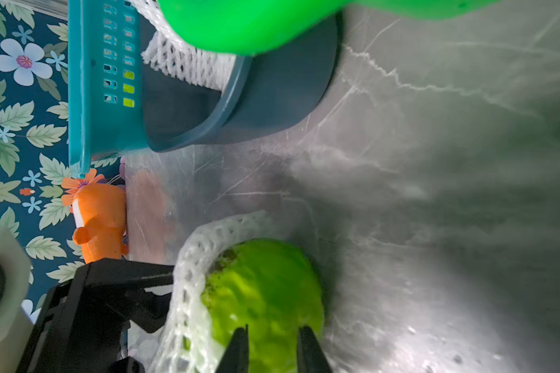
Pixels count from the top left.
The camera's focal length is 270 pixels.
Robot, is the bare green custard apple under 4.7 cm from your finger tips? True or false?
true
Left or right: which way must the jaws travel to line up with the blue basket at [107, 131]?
left
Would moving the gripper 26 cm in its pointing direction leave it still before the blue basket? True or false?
false
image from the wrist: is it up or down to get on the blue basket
up
